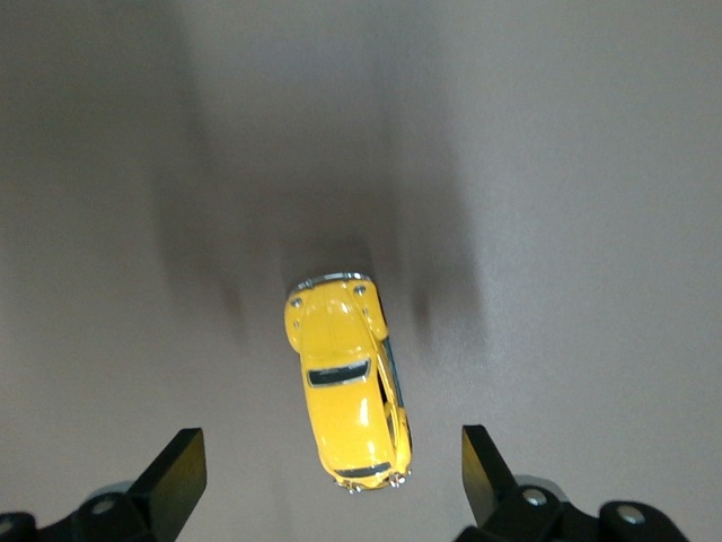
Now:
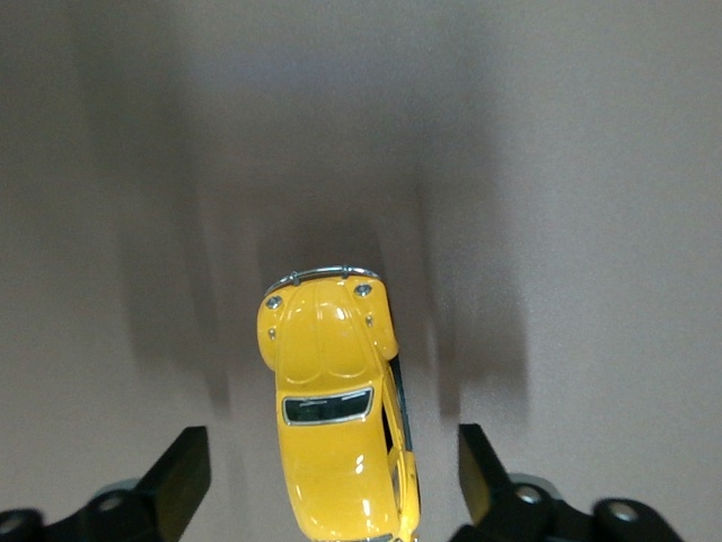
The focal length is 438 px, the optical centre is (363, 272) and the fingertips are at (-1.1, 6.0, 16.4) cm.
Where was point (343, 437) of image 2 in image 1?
[350, 395]
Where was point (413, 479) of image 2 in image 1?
[404, 425]
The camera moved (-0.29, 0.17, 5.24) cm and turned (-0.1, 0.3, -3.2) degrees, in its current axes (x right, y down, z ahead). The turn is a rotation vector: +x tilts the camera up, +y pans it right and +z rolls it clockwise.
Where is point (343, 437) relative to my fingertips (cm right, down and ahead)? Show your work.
In image 1: (350, 395)
Lens distortion: small
Corrected for the turn = (350, 395) rotated by (0.1, -0.3, 3.2) degrees = (341, 393)
Shift in y = 393 − 437 = -44 px
Pixels from centre = 393 − 272 = 121 px
Depth = (focal length × move down − pixels from centre × move ahead) / shift = (438 × 0.17 − 121 × 5.24) / (-44) = (74.46 − 634.04) / (-44) = -559.58 / (-44) = 12.7 cm
Right of the camera = (x − centre x) × depth / focal length = (343 − 363) × 12.7 / 438 = -0.6 cm
Down from the camera = (y − centre y) × depth / focal length = (437 − 272) × 12.7 / 438 = 4.8 cm
Offset = (right, down, depth) − fingertips = (-0.6, 4.8, 12.7) − (-1.1, 6.0, 16.4) = (0.5, -1.2, -3.7) cm
Would the fingertips close on that exact spot? maybe
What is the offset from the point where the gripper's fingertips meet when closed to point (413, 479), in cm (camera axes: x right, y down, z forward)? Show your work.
In image 1: (404, 425)
Lens distortion: small
Corrected for the turn = (404, 425) rotated by (0.1, -0.3, 3.2) degrees = (393, 426)
Shift in y = 426 − 479 = -53 px
Pixels from centre = 426 − 272 = 154 px
Depth = (focal length × move down − pixels from centre × move ahead) / shift = (438 × 0.17 − 154 × 5.24) / (-53) = (74.46 − 806.96) / (-53) = -732.5 / (-53) = 13.8 cm
Right of the camera = (x − centre x) × depth / focal length = (413 − 363) × 13.8 / 438 = 1.6 cm
Down from the camera = (y − centre y) × depth / focal length = (479 − 272) × 13.8 / 438 = 6.5 cm
Offset = (right, down, depth) − fingertips = (1.6, 6.5, 13.8) − (-1.1, 6.0, 16.4) = (2.7, 0.5, -2.6) cm
Would the fingertips close on that exact spot? maybe
